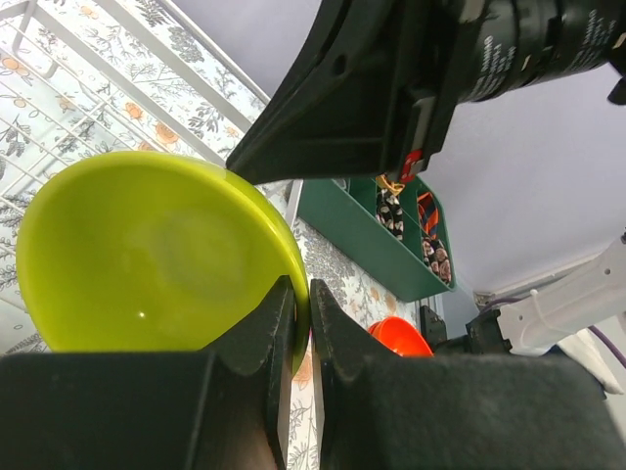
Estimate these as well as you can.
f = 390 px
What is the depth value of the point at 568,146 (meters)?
~0.635 meters
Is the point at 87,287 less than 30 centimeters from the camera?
yes
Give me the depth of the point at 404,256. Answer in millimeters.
~542 millimeters
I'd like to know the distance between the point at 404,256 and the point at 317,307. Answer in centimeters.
~45.5 centimeters
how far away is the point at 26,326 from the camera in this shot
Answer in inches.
~10.0 inches
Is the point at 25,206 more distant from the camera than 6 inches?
yes
